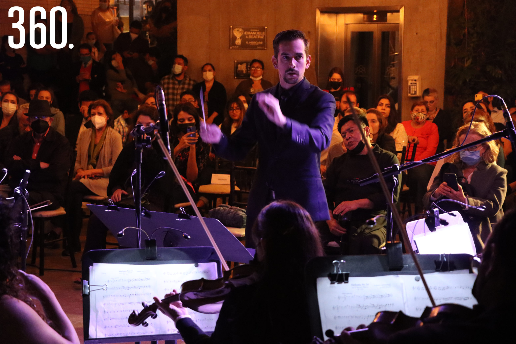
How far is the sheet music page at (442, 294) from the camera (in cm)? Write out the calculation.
Opposite edges: (403, 296), (471, 290)
Actual size across the view ≈ 18.8 cm
Size in the image = √((471 - 403)² + (296 - 290)²) = 68 px
Focal length ≈ 1120 px
Depth = focal length × actual size / size in the image = 1120 × 18.8 / 68 = 309.6 cm
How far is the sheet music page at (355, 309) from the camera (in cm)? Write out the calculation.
Opposite edges: (318, 305), (404, 305)
Actual size across the view ≈ 22.6 cm
Size in the image = 404 - 318 = 86 px
Depth = focal length × actual size / size in the image = 1120 × 22.6 / 86 = 294.3 cm
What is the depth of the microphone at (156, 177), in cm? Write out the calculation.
Opposite edges: (141, 194), (164, 171)
Actual size across the view ≈ 15.7 cm
Size in the image = √((164 - 141)² + (194 - 171)²) = 33 px
Depth = focal length × actual size / size in the image = 1120 × 15.7 / 33 = 532.8 cm
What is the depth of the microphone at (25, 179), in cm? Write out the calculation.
Opposite edges: (28, 169), (21, 191)
Actual size across the view ≈ 11.9 cm
Size in the image = √((28 - 21)² + (191 - 169)²) = 23 px
Depth = focal length × actual size / size in the image = 1120 × 11.9 / 23 = 579.5 cm
